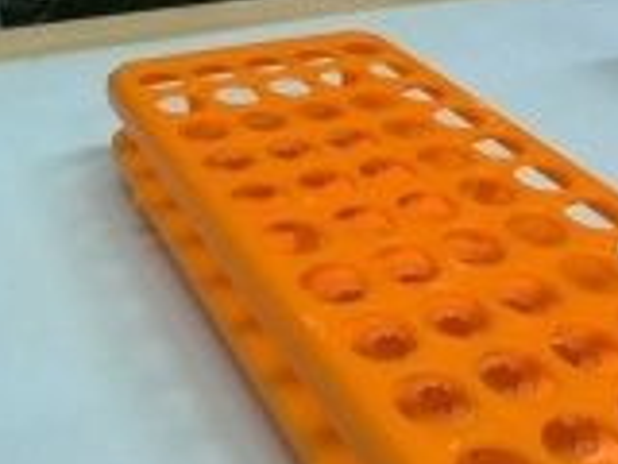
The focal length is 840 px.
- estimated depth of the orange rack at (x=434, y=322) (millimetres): 222
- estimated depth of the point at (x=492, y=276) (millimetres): 229
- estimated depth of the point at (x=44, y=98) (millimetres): 400
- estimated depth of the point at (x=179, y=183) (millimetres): 263
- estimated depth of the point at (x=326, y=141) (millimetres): 288
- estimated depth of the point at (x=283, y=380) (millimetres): 224
